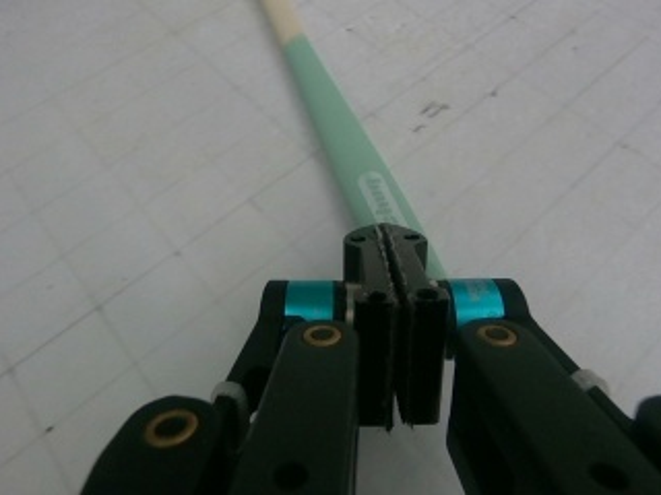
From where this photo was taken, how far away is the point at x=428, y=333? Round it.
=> 7 cm
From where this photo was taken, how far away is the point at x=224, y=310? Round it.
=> 11 cm
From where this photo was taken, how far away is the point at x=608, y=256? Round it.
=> 12 cm
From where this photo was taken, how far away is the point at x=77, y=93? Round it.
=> 15 cm
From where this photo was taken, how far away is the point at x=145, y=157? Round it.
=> 14 cm
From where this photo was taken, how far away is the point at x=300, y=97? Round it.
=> 15 cm
